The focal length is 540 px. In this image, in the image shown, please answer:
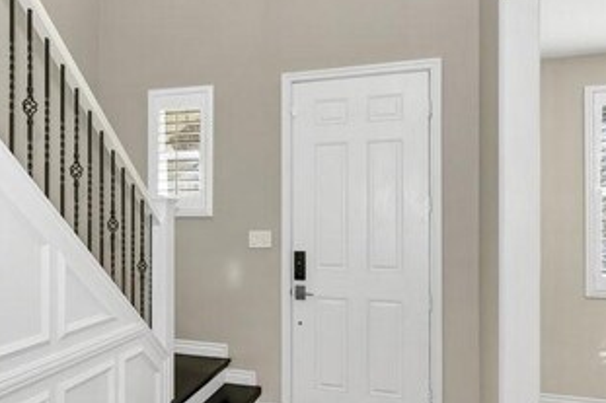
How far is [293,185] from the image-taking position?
3640 mm

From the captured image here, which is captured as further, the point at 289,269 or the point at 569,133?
the point at 569,133

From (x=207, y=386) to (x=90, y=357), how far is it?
53.7 inches

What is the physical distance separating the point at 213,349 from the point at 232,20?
2.27 metres

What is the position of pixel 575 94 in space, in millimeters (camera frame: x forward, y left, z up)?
(4434, -1920, 782)

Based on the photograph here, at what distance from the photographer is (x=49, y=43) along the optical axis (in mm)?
1975

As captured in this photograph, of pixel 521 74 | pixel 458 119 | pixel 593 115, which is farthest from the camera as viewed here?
pixel 593 115

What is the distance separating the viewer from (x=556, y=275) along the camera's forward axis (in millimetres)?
4443

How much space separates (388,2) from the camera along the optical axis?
356cm

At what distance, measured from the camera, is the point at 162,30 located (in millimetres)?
3817

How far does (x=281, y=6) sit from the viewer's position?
367 cm

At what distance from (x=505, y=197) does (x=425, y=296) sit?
105 centimetres

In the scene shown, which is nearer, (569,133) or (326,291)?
(326,291)

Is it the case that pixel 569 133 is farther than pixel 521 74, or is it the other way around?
pixel 569 133

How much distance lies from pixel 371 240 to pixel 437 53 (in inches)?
47.3

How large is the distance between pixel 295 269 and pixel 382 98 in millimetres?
1222

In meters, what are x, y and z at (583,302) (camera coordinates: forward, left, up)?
(4.42, -1.96, -0.74)

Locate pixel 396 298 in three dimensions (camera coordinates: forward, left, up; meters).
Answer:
(3.52, -0.54, -0.60)

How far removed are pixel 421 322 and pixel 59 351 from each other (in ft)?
7.40

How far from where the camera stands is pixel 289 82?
364cm

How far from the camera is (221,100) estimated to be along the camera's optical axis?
12.2 ft

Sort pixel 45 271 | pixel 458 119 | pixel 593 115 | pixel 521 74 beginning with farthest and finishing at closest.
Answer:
pixel 593 115, pixel 458 119, pixel 521 74, pixel 45 271

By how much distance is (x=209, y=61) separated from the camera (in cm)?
375
